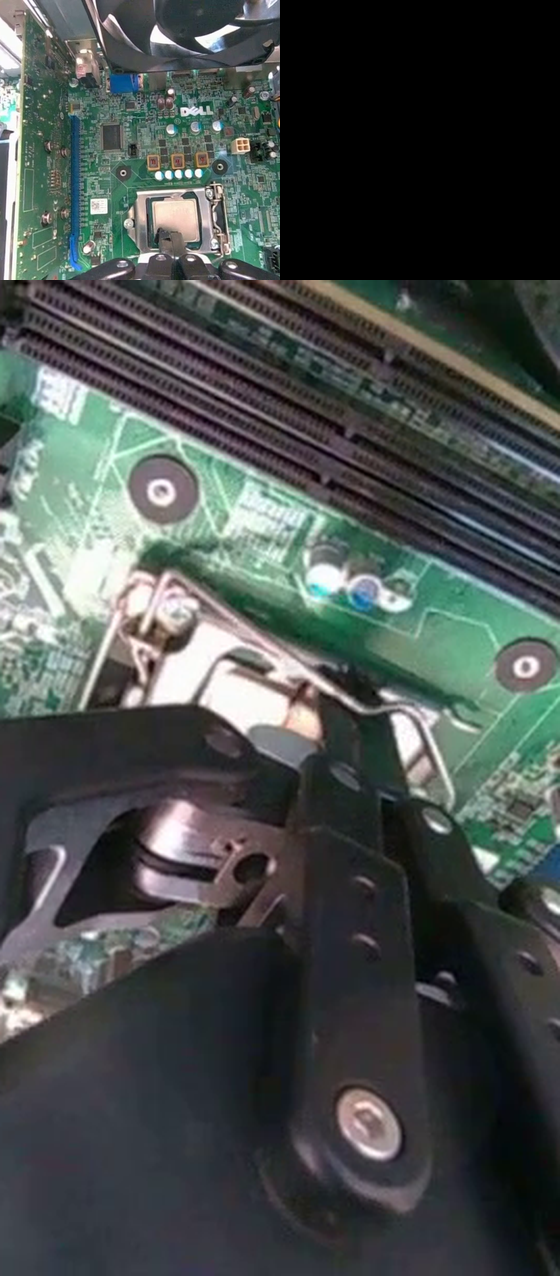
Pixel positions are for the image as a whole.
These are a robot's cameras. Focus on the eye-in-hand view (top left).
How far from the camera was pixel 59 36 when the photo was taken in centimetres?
16.0

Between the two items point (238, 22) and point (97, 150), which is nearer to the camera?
point (238, 22)

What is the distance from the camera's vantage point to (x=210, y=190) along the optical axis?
171 millimetres

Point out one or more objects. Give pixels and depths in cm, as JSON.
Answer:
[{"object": "fan", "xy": [186, 30], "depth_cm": 10.7}, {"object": "motherboard", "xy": [140, 151], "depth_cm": 18.5}, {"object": "cpu", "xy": [176, 217], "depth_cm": 16.5}]

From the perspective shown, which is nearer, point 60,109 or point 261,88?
point 60,109

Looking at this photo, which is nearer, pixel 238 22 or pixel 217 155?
pixel 238 22

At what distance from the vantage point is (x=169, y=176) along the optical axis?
17.1cm

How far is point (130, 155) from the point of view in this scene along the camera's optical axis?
0.577 feet

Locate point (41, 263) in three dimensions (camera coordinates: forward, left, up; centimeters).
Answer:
(12.4, 5.2, -6.6)

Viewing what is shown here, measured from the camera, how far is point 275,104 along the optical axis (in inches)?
7.30

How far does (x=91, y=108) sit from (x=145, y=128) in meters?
0.05

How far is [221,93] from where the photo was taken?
0.624 ft

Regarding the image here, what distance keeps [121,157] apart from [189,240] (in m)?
0.08

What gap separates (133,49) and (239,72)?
87 mm

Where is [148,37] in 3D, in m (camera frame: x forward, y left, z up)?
(0.123, -0.005, 0.055)

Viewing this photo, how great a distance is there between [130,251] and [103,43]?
0.463 ft

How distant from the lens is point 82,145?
0.19 meters

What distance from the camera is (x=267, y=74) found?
0.598ft
